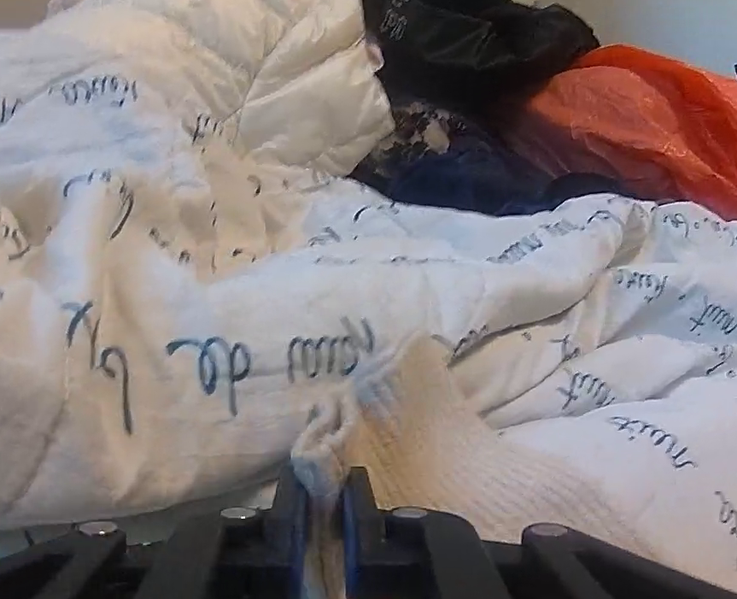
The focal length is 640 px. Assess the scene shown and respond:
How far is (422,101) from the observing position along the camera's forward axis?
0.600 meters

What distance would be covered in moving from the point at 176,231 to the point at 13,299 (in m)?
0.081

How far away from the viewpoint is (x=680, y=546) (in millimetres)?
204

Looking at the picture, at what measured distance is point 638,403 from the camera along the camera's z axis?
0.840ft

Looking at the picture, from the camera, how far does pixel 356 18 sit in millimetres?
398

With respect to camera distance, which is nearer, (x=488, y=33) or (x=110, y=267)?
(x=110, y=267)

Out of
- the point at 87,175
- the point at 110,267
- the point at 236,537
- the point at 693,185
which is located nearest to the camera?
the point at 236,537

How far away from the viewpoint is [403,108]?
1.899 feet

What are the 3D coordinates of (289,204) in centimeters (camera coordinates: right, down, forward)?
(-4.2, -5.1, 34.0)

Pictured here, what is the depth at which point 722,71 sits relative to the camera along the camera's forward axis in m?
1.899

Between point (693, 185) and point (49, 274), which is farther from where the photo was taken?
point (693, 185)

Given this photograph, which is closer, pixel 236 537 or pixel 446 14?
pixel 236 537

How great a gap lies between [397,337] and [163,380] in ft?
0.264

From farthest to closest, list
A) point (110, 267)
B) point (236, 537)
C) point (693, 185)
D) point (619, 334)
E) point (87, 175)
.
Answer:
point (693, 185) → point (619, 334) → point (87, 175) → point (110, 267) → point (236, 537)

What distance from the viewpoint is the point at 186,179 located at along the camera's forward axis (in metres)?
0.246

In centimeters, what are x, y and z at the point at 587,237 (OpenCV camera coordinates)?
(12.5, -3.6, 34.9)

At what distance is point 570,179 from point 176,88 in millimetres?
446

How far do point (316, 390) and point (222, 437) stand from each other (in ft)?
0.108

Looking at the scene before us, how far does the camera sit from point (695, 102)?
641 mm

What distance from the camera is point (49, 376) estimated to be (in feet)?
0.393

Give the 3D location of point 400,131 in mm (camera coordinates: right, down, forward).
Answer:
(29, -148, 548)

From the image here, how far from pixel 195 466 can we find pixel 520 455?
0.102 metres

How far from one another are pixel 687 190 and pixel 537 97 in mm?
201
